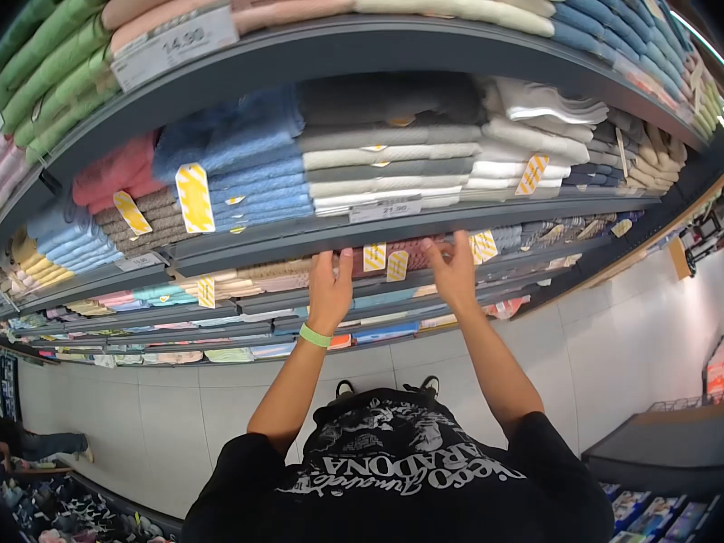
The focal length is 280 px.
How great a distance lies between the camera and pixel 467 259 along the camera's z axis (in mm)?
418

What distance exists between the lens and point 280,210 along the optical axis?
365 millimetres

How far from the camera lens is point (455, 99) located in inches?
9.81

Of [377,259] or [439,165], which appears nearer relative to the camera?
[439,165]

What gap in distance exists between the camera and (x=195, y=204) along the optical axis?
268 millimetres

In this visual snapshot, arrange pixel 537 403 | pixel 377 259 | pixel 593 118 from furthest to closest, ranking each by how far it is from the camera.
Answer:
pixel 377 259 → pixel 537 403 → pixel 593 118

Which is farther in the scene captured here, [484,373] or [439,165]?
[484,373]

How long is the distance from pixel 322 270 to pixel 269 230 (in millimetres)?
100

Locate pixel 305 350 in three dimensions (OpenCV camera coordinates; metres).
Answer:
(-0.083, 0.117, 0.395)

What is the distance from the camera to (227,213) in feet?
1.140

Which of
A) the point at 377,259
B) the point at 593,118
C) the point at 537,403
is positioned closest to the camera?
the point at 593,118

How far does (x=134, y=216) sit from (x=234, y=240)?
16.9 centimetres

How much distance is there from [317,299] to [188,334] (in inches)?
30.48

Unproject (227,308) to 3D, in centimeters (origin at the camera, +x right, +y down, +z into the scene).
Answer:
(-32.8, 8.9, 62.0)

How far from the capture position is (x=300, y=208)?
36.5cm

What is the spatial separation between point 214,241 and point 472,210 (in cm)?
41.2

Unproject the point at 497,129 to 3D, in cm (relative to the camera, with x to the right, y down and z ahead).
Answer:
(15.2, -15.9, 25.5)

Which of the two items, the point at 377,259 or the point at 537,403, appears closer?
the point at 537,403

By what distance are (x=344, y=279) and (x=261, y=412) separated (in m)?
0.243

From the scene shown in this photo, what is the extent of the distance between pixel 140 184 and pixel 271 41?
0.292m

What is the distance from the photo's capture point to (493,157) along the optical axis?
316mm

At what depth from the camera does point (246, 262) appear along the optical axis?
0.467 m

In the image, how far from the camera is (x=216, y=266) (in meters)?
0.436
